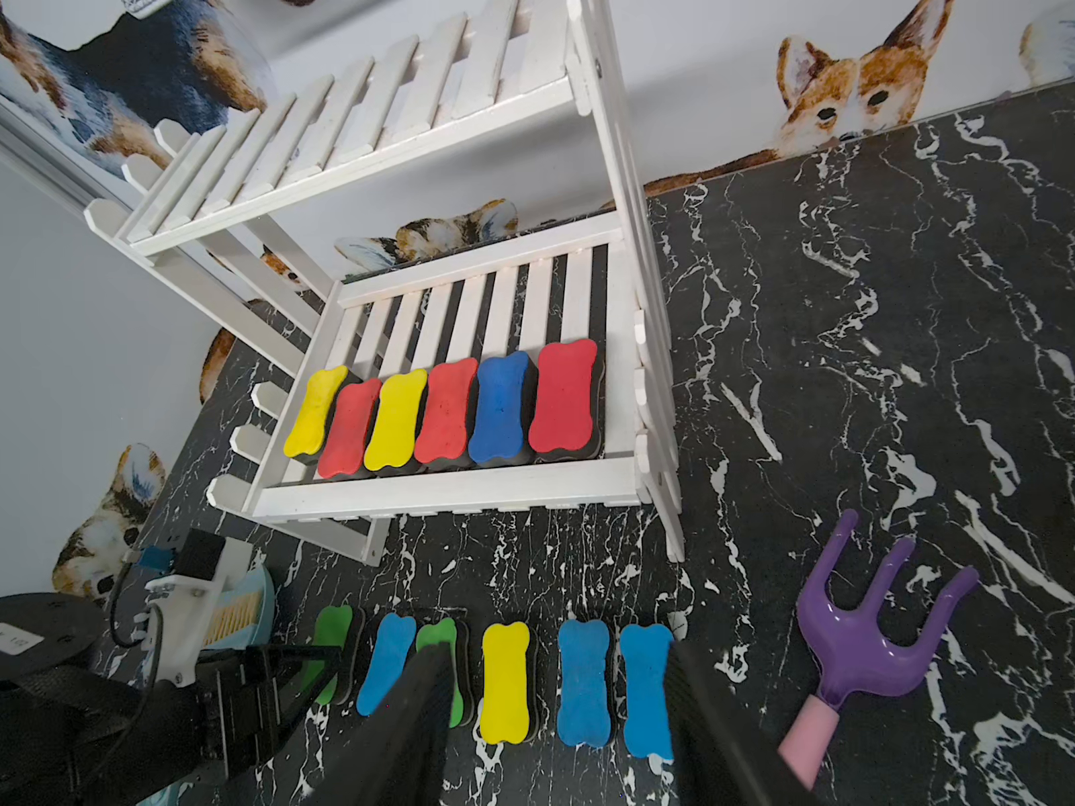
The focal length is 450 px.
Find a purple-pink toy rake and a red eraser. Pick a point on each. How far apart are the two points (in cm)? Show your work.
Purple-pink toy rake: at (863, 661), depth: about 26.8 cm
Red eraser: at (357, 398), depth: about 32.6 cm
Difference across the image: about 35.8 cm
Depth difference = 32.6 - 26.8 = 5.8 cm
Distance = sqrt(difference across the image^2 + depth difference^2) = sqrt(35.8^2 + 5.8^2) = 36.3 cm
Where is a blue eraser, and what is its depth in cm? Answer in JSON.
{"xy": [643, 642], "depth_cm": 30.9}
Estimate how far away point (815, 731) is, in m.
0.26
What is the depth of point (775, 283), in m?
0.43
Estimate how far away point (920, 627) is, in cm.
27.8
